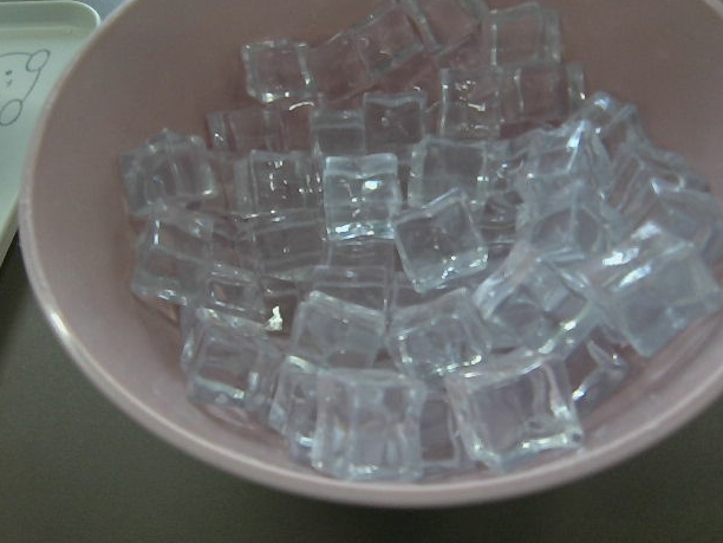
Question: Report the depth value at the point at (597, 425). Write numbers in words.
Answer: One hundred twenty-seven millimetres.

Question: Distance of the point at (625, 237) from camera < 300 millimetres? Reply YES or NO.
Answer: YES.

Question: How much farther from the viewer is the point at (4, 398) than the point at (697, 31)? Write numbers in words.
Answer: Forty-four millimetres.

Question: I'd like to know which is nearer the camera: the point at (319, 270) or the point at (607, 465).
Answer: The point at (607, 465).

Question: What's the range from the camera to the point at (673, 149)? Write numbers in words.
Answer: One hundred seventy-five millimetres.

